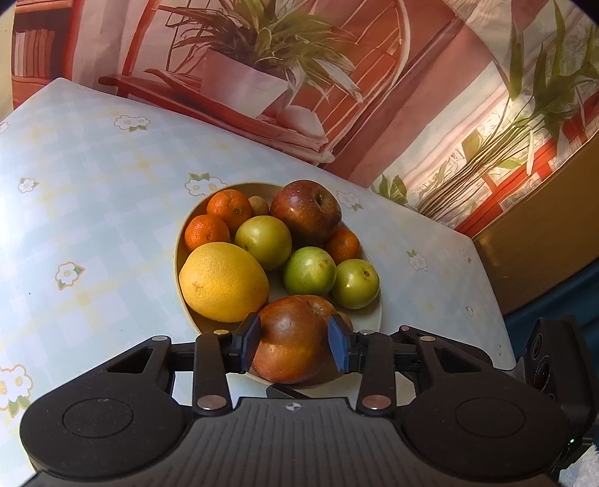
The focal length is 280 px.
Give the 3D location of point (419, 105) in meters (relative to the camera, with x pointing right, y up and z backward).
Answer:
(0.218, 0.255, -0.397)

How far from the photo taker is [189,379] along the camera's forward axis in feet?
0.550

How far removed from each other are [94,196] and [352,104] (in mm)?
391

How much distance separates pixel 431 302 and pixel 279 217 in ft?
0.816

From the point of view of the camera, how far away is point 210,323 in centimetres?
17.9

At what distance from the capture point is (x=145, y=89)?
36.6 cm

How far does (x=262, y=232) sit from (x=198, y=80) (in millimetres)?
327

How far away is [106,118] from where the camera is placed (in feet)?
0.819

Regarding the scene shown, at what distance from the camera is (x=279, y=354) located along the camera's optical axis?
144mm

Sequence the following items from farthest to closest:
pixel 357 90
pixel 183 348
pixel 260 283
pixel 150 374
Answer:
pixel 357 90
pixel 260 283
pixel 183 348
pixel 150 374

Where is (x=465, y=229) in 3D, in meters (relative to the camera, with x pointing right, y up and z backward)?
(0.467, 0.065, -0.653)

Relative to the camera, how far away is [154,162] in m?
0.253

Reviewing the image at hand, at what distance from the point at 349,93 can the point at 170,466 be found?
467 mm

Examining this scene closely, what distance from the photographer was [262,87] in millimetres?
375

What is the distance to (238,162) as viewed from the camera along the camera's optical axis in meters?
0.312

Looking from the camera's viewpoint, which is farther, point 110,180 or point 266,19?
point 266,19

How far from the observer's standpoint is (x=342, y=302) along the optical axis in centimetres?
24.6

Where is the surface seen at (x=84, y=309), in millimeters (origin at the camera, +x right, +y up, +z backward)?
(-148, -40, -155)

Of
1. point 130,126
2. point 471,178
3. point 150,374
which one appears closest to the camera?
point 150,374

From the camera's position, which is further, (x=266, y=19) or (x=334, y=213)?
(x=266, y=19)

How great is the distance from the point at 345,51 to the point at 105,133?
0.338 meters

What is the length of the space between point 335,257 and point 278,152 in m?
0.191

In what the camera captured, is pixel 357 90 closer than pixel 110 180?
No
